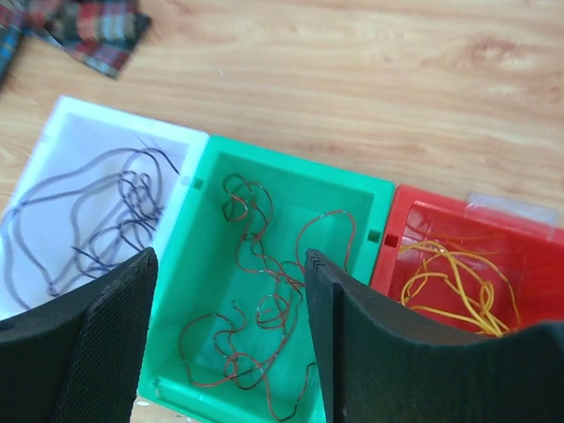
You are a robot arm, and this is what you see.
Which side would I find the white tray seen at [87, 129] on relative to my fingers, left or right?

left

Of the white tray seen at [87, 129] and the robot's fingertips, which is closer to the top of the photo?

the white tray seen at [87, 129]

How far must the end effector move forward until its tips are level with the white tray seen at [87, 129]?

approx. 0.147 metres

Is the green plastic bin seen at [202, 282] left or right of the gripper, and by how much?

0.029 metres left

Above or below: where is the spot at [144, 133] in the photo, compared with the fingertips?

above

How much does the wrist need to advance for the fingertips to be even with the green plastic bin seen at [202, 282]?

approx. 0.065 metres

